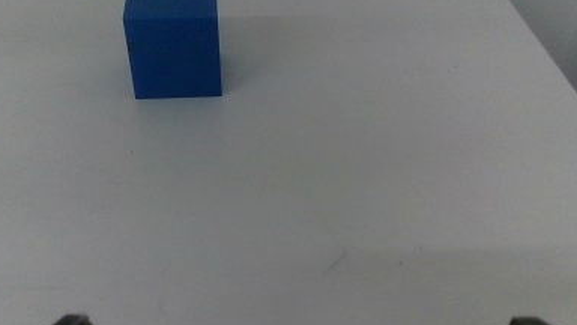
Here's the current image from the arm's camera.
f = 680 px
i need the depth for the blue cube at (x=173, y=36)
36.9 cm.

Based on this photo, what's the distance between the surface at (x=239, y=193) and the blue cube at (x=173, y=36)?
10.1 cm.

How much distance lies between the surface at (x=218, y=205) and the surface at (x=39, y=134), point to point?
11.5 cm.

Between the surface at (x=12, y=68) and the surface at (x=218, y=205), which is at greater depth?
The surface at (x=12, y=68).

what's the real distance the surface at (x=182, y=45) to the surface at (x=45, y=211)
12.0 cm.

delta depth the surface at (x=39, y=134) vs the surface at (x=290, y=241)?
6.0 cm.

